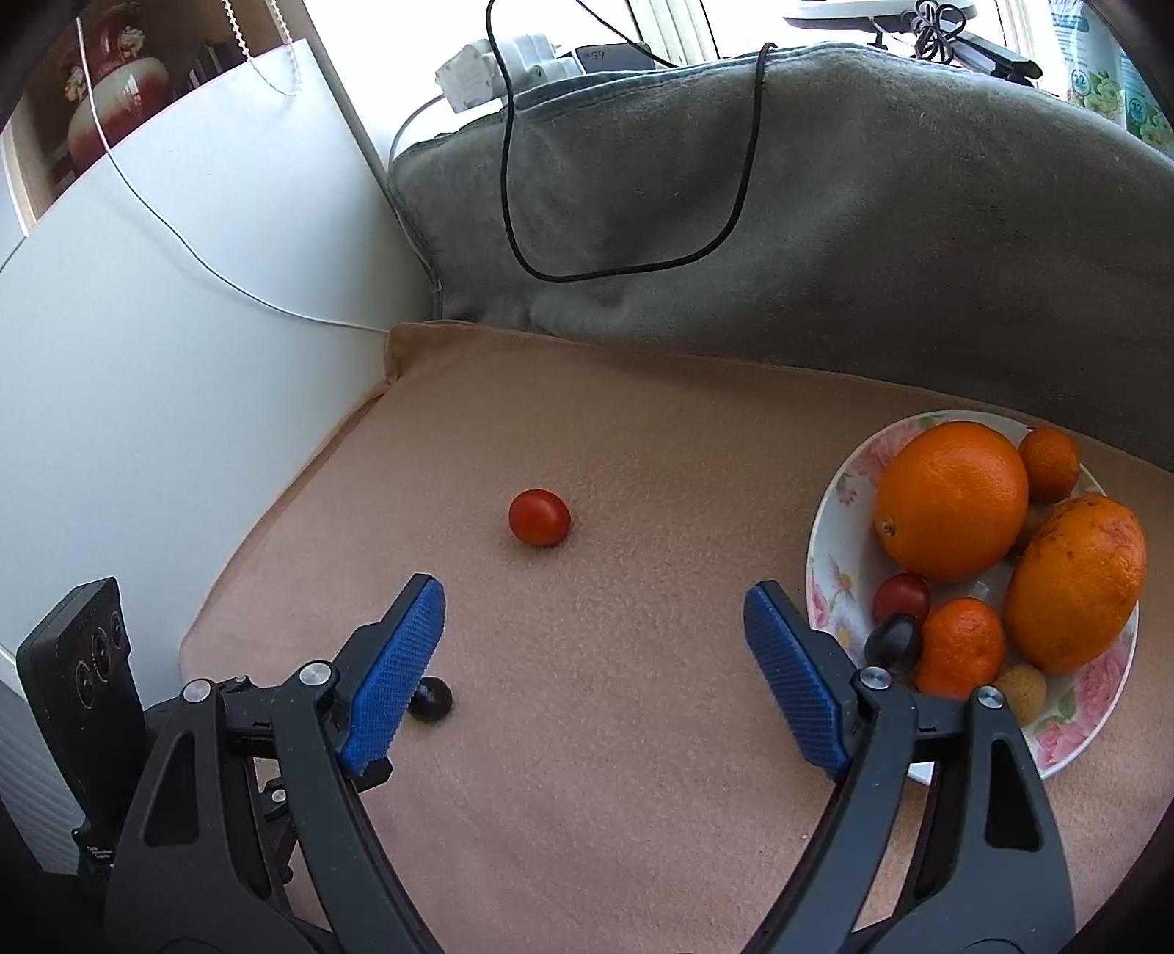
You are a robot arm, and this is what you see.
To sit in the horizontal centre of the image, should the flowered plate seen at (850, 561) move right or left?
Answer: Left
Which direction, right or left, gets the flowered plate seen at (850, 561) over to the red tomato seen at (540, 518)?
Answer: Left
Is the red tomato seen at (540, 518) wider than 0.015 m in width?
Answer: Yes
